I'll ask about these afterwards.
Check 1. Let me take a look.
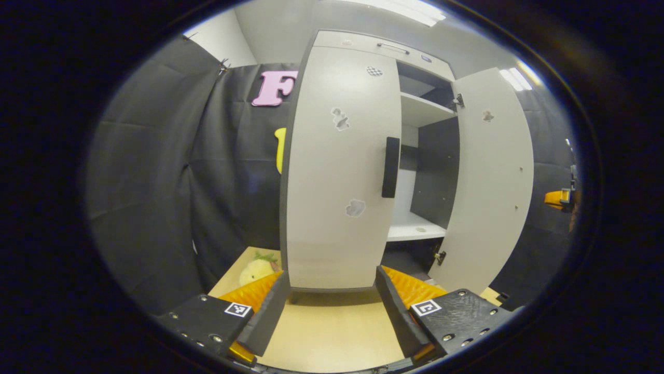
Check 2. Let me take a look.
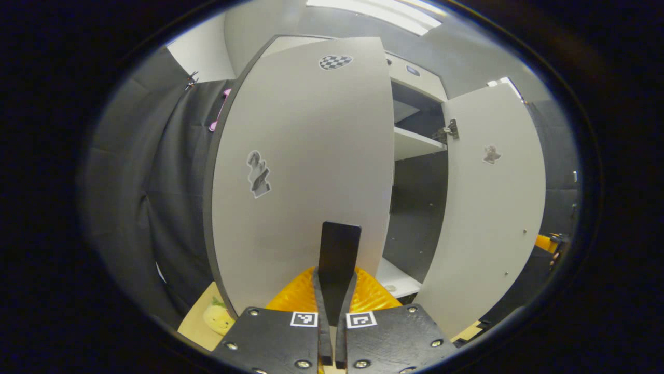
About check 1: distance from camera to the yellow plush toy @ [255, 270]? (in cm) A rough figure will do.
About 46 centimeters
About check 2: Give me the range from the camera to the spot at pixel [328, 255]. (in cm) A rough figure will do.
About 13 centimeters
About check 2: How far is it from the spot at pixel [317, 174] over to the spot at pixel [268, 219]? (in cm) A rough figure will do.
About 7 centimeters
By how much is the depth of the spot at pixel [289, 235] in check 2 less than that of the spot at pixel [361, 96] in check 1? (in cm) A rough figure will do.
20 centimeters
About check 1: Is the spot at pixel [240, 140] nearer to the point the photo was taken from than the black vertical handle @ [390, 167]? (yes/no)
No
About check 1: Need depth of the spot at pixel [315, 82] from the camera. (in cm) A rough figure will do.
About 34 centimeters
